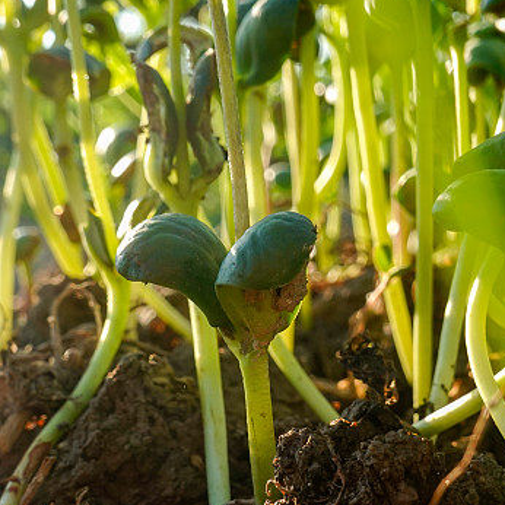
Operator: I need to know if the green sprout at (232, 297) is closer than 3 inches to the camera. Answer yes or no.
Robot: No.
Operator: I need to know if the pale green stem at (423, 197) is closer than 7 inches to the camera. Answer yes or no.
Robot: No.
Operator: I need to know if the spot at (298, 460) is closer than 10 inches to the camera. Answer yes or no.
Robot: Yes.
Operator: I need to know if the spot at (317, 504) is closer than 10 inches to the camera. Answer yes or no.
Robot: Yes.
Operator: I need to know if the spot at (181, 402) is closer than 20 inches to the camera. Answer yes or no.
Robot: Yes.
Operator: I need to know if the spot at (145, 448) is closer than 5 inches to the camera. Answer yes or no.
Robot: No.
